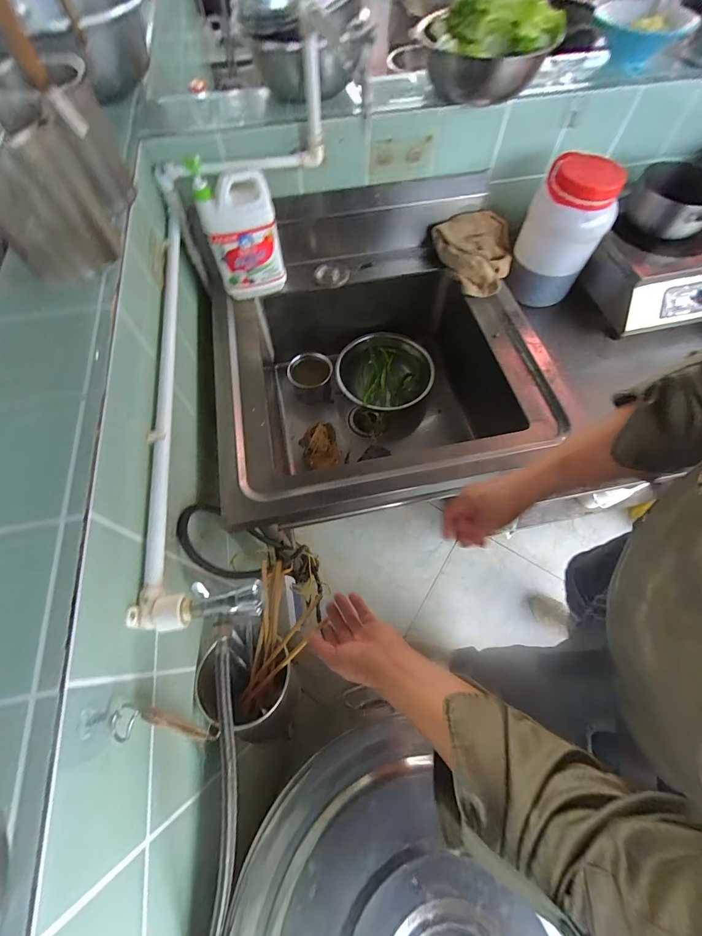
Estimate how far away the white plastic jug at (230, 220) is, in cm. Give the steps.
Edge pixels: (198, 157), (239, 301)
Real size ≈ 32.2 cm
Size in pixels = √((239 - 198)² + (301 - 157)²) = 150 px
Focal length ≈ 370 px
Depth = focal length × real size / size in pixels = 370 × 32.2 / 150 = 79.4 cm
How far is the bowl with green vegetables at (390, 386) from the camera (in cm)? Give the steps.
Edge pixels: (391, 333), (391, 441)
Real size ≈ 31.2 cm
Size in pixels = 441 - 333 = 108 px
Depth = focal length × real size / size in pixels = 370 × 31.2 / 108 = 106.9 cm
